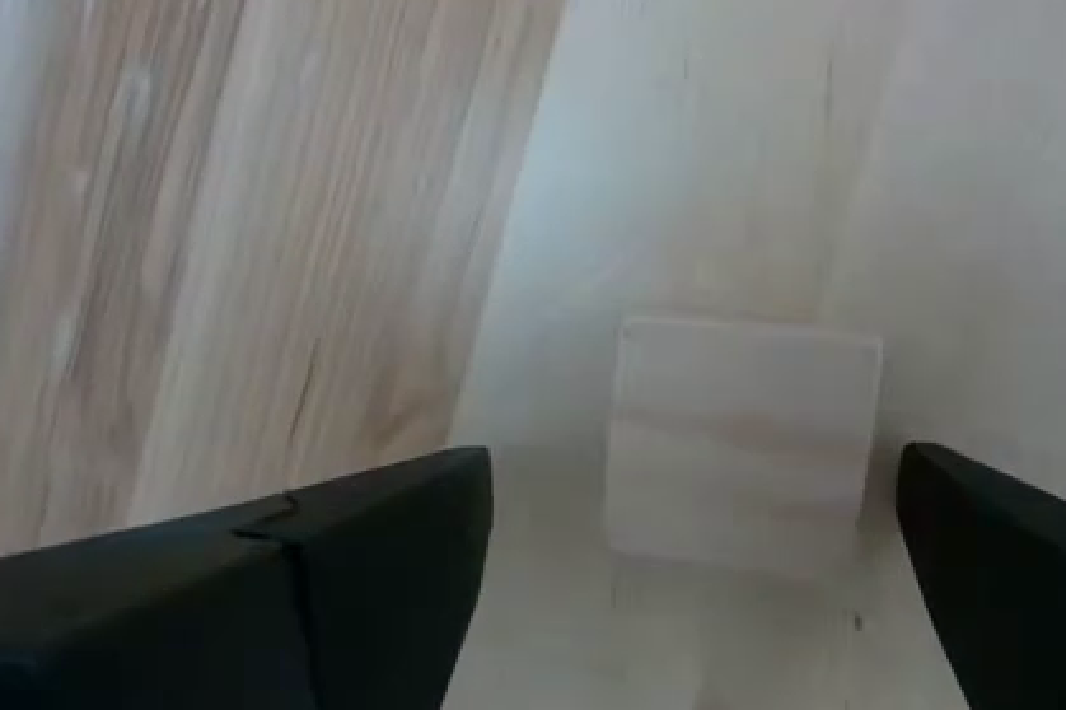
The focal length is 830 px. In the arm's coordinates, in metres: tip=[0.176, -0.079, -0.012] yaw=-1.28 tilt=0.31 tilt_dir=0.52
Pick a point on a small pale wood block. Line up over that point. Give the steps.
Small pale wood block: pixel (744, 405)
Going straight down, the gripper lands at: (695, 485)
Error right in the image ~ 0.005 m
Error up in the image ~ 0.011 m
Image right, in the arm's axes = (cos(yaw), sin(yaw)) = (cos(-1.28), sin(-1.28)) = (0.287, -0.958)
Image up, in the arm's axes = (-sin(yaw), cos(yaw)) = (0.958, 0.287)
Move = error right * image right + error up * image up = 0.005 * (0.287, -0.958) + 0.011 * (0.958, 0.287) = (0.012, -0.002) m
Goal = tip + move = (0.176, -0.079) + (0.012, -0.002) = (0.188, -0.081) m
Distance to move = sqrt(0.012**2 + (-0.002)**2) = 0.012 m
Lined up before moving (within 0.02 m)? 0.012 < 0.02, so yes
